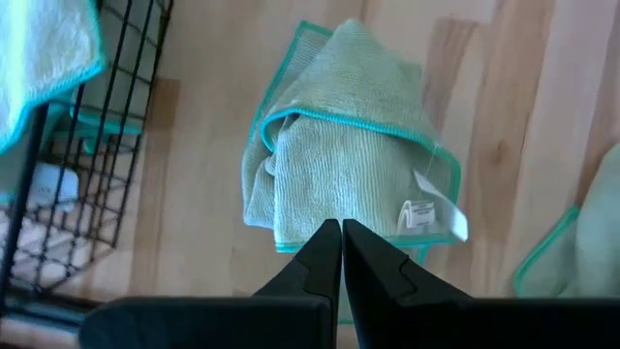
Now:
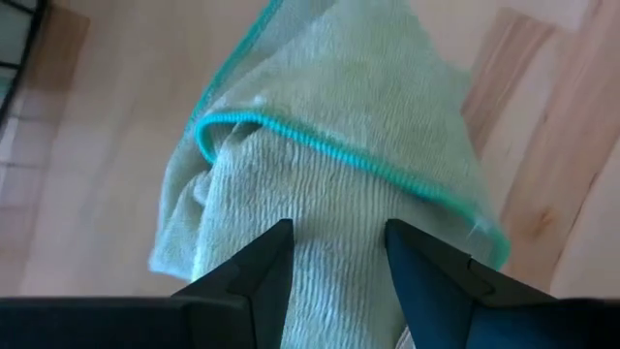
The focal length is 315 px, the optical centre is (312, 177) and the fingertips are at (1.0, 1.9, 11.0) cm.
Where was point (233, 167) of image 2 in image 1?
[287, 141]
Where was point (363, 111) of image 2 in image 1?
[352, 96]
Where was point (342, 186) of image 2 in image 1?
[349, 139]
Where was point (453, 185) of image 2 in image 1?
[411, 127]
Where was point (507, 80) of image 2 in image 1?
[452, 64]
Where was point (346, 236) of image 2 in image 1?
[356, 165]
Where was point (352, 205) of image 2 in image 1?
[356, 148]
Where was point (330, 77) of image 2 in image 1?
[331, 81]
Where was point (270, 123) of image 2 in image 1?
[303, 112]
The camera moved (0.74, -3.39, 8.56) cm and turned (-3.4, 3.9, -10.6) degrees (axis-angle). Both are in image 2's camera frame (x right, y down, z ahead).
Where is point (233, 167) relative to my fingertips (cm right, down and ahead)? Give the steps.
In image 1: (287, 141)
Lens distortion: small
With the camera's turn undone = (287, 141) rotated by (3.4, -3.9, 10.6) degrees = (274, 116)
Shift in y = 116 - 167 = -51 px
Pixels from centre = 116 - 177 = -61 px
Depth = (focal length × move down - pixels from centre × move ahead) / shift = (315 × (-3.39) - (-61) × 8.56) / (-51) = (-1067.85 - (-522.16)) / (-51) = -545.69 / (-51) = 10.7 cm
Right of the camera = (x - centre x) × depth / focal length = (233 - 312) × 10.7 / 315 = -2.7 cm
Down from the camera = (y - centre y) × depth / focal length = (167 - 177) × 10.7 / 315 = -0.3 cm
Offset = (right, down, depth) - fingertips = (-2.7, -0.3, 10.7) - (1.0, 1.9, 11.0) = (-3.7, -2.2, -0.3) cm
Between the fingers? no
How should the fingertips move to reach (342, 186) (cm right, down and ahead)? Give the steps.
In image 1: (349, 139)
Lens distortion: small
With the camera's turn undone = (349, 139) rotated by (3.4, -3.9, 10.6) degrees = (336, 126)
Shift in y = 126 - 186 = -60 px
Pixels from centre = 126 - 177 = -51 px
Depth = (focal length × move down - pixels from centre × move ahead) / shift = (315 × (-3.39) - (-51) × 8.56) / (-60) = (-1067.85 - (-436.56)) / (-60) = -631.29 / (-60) = 10.5 cm
Right of the camera = (x - centre x) × depth / focal length = (342 - 312) × 10.5 / 315 = 1.0 cm
Down from the camera = (y - centre y) × depth / focal length = (186 - 177) × 10.5 / 315 = 0.3 cm
Offset = (right, down, depth) - fingertips = (1.0, 0.3, 10.5) - (1.0, 1.9, 11.0) = (0.0, -1.6, -0.5) cm
Between the fingers? maybe
